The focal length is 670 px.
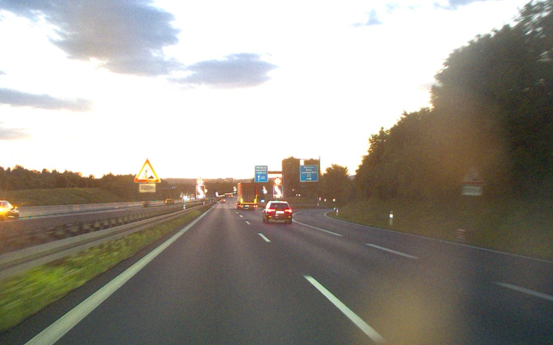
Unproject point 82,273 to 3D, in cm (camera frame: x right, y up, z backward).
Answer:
(-382, -189, -1303)

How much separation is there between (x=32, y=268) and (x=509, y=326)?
6.86 m

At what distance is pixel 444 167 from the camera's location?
48.2 meters

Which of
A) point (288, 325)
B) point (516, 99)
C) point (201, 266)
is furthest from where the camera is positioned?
point (516, 99)

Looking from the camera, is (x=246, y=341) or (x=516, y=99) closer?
(x=246, y=341)

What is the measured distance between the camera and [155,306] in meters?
9.42

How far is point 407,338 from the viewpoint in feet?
24.9

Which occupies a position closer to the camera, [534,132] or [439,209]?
[534,132]

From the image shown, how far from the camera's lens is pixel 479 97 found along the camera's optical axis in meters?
44.6

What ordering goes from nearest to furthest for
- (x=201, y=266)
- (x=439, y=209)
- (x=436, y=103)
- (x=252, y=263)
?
(x=201, y=266) < (x=252, y=263) < (x=439, y=209) < (x=436, y=103)

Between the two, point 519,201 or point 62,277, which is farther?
point 519,201

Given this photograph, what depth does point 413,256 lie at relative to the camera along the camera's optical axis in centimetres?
1919

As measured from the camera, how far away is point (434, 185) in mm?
48514

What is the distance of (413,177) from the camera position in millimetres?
59644

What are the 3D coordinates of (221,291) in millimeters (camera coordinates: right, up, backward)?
(-913, -1894, -11110)

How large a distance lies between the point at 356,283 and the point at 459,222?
24947 millimetres

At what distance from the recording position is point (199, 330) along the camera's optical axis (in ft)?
25.4

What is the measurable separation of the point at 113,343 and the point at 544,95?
109 ft

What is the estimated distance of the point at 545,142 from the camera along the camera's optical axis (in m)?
34.4

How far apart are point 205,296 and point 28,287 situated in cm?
278

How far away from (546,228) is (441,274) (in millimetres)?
15691

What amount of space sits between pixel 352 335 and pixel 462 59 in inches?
1805

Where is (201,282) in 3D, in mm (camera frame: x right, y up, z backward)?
(-1378, -1924, -12196)
